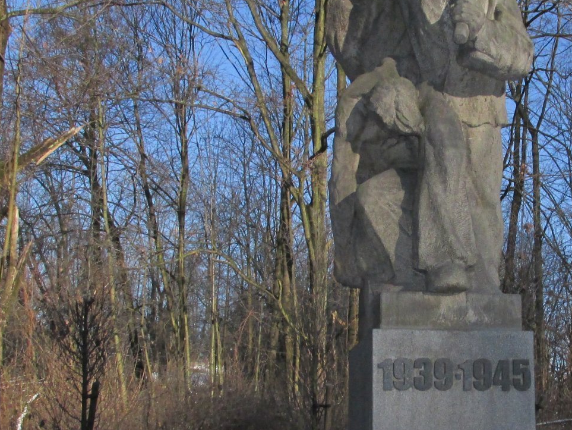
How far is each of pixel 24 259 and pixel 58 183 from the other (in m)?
11.7

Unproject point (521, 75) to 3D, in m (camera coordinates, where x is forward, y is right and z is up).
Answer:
(5.15, 1.31, 0.78)

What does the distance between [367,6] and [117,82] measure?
500 inches

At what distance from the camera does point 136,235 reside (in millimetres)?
21271

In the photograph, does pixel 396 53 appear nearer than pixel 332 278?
Yes

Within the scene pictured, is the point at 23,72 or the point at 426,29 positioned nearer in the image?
the point at 426,29

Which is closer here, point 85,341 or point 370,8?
point 370,8

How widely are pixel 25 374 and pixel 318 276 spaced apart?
14.4 feet

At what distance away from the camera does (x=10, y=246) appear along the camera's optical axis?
1285cm

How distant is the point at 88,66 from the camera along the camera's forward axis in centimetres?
1709

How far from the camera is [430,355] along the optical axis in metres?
4.72

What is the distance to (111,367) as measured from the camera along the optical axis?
14.5 meters

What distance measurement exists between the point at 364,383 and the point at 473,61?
1824 mm

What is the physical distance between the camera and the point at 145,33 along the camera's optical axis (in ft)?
76.8

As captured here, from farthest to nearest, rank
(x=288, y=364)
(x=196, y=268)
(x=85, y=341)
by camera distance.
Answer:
1. (x=196, y=268)
2. (x=288, y=364)
3. (x=85, y=341)

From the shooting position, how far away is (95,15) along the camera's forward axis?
14310 millimetres

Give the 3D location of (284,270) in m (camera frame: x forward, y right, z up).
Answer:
(15.71, -0.02, -0.92)

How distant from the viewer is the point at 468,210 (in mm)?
4975

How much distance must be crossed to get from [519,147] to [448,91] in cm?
1483

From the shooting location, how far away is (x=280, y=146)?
15.5 m

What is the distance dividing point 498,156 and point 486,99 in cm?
34

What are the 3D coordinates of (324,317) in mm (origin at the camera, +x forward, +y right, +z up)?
(13809, 564, -1507)

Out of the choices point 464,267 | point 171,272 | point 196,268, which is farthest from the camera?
point 196,268
